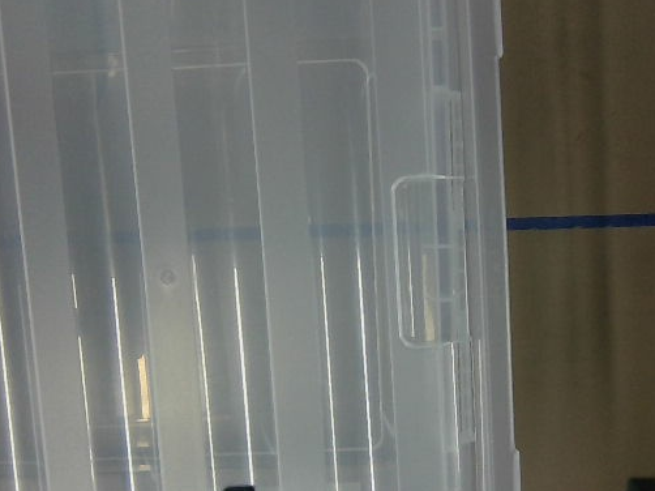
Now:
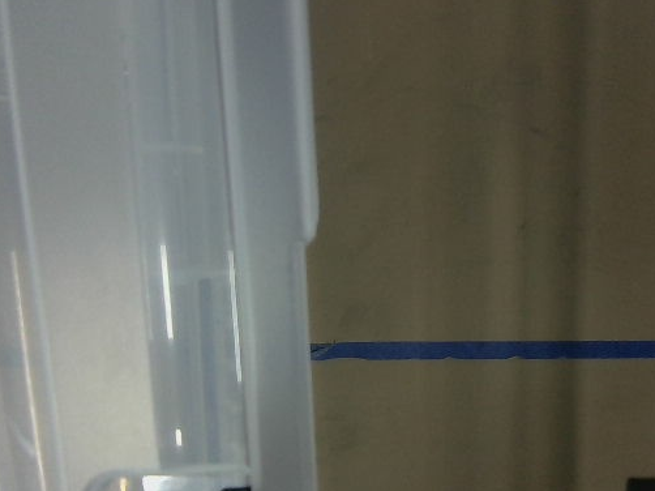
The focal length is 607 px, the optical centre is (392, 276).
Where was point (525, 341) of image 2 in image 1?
[583, 216]
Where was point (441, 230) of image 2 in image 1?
[525, 142]
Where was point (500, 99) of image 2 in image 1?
[560, 56]
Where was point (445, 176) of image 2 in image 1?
[527, 107]
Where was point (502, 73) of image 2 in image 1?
[561, 39]
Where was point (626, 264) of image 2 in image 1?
[649, 161]
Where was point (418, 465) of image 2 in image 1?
[514, 305]
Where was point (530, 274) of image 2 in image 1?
[585, 170]
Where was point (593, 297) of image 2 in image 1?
[627, 184]
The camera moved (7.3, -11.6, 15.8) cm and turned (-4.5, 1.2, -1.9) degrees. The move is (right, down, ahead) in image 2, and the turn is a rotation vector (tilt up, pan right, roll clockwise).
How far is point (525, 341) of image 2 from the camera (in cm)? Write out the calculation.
Match in image 1: (583, 216)
Lens distortion: small
Corrected for the turn = (583, 216) rotated by (4.5, -1.2, 1.9) degrees = (574, 174)
Disparity in y = 174 − 341 = -167 px
Pixels from centre = 174 − 276 = -102 px
Depth = (focal length × move down − pixels from centre × move ahead) ÷ disparity = (607 × (-11.6) − (-102) × 15.8) ÷ (-167) = (-7041.2 − (-1611.6)) ÷ (-167) = -5429.6 ÷ (-167) = 32.5 cm
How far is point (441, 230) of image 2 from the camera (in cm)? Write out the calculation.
Match in image 1: (525, 142)
Lens distortion: small
Corrected for the turn = (525, 142) rotated by (4.5, -1.2, 1.9) degrees = (520, 96)
Disparity in y = 96 − 230 = -134 px
Pixels from centre = 96 − 276 = -180 px
Depth = (focal length × move down − pixels from centre × move ahead) ÷ disparity = (607 × (-11.6) − (-180) × 15.8) ÷ (-134) = (-7041.2 − (-2844)) ÷ (-134) = -4197.2 ÷ (-134) = 31.3 cm
